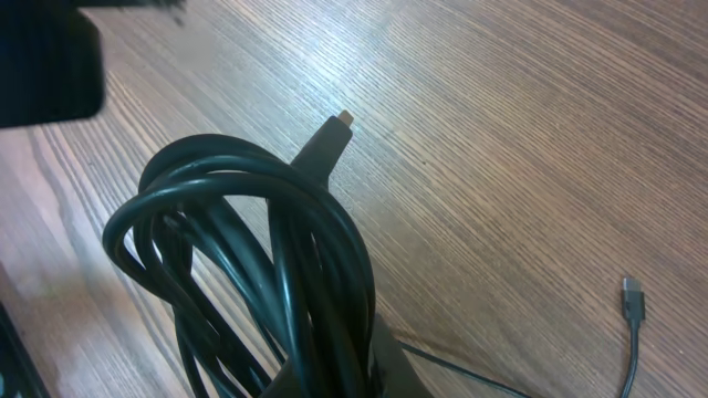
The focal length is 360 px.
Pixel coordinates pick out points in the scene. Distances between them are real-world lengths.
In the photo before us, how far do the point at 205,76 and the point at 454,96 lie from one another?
0.706 feet

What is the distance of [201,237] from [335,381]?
0.138 ft

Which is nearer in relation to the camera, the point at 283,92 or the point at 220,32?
the point at 283,92

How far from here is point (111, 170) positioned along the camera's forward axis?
12.93 inches

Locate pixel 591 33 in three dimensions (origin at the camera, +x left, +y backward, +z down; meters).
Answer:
(-0.160, -0.236, -0.109)

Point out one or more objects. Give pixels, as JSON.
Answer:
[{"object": "cables", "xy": [254, 254]}]

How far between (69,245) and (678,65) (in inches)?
19.31

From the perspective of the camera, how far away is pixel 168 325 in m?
0.285

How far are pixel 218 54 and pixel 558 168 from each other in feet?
0.942

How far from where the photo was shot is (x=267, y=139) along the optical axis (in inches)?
11.38

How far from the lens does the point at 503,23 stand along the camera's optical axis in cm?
25.3

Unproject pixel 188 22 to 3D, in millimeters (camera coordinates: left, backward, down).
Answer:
(151, -333, -165)

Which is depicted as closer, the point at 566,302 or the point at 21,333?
the point at 566,302

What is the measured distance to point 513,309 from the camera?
222mm

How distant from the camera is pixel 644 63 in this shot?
0.737 ft

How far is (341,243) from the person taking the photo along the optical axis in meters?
0.079

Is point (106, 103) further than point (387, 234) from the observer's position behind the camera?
Yes

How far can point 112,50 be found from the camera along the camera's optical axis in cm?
35.5
